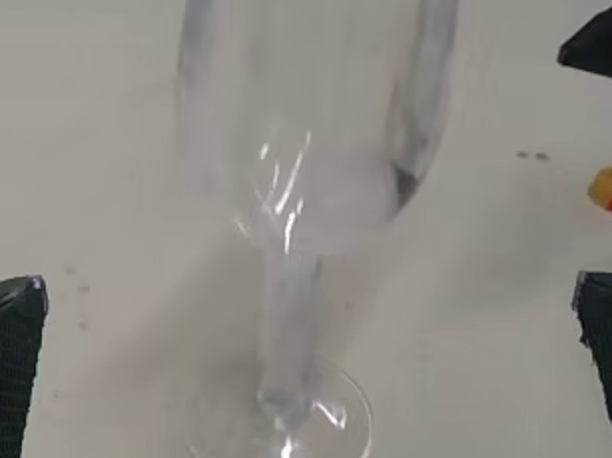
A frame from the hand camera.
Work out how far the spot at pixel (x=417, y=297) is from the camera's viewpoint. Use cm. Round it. 33 cm.
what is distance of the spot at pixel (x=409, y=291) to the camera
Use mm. 331 mm.
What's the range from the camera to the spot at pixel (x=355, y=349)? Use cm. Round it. 30 cm.
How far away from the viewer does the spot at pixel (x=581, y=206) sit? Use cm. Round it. 39 cm.
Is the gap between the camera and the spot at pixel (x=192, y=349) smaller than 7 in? No.
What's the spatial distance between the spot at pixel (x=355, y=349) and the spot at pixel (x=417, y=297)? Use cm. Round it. 4 cm.
